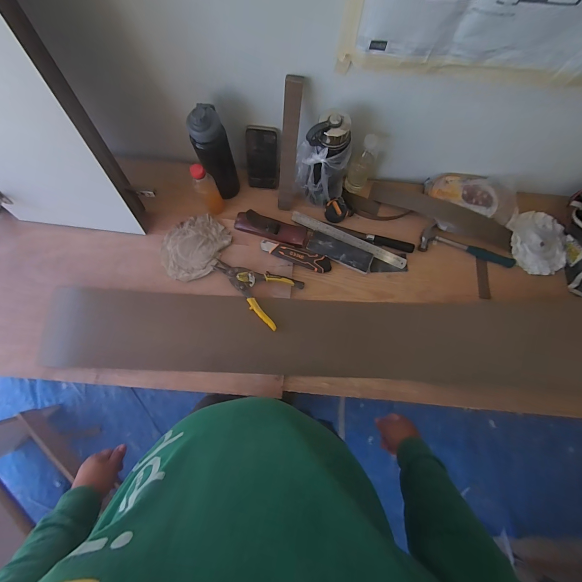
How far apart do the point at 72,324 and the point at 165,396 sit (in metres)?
0.669

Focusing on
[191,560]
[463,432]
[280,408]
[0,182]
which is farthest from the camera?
[463,432]

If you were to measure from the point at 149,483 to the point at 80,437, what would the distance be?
4.540 feet

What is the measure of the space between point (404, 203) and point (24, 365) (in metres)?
1.121

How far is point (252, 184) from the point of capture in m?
0.811

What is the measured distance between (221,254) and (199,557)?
2.166ft

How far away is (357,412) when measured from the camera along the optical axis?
1.298 m

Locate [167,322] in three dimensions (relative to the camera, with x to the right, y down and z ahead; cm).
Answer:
(-32.7, 8.3, 76.3)

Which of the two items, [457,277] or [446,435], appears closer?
[457,277]

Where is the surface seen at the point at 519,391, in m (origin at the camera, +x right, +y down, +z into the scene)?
(0.604, 0.266, 0.761)

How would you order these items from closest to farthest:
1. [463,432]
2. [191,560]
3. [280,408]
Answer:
[191,560], [280,408], [463,432]

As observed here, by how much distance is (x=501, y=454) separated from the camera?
1287 millimetres

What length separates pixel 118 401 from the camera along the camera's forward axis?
130.5 cm

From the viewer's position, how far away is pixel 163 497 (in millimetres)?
232

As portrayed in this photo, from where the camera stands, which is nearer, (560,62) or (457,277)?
(560,62)

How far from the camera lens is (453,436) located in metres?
1.327

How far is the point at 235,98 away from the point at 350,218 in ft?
1.320

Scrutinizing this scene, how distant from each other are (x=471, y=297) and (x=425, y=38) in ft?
1.976

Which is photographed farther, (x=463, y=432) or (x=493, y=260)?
(x=463, y=432)

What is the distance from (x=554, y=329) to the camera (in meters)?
0.699

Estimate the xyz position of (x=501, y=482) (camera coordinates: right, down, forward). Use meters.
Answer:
(0.930, 0.849, 1.274)

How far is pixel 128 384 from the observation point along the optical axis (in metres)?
0.696

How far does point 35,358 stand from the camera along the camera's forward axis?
2.394 feet
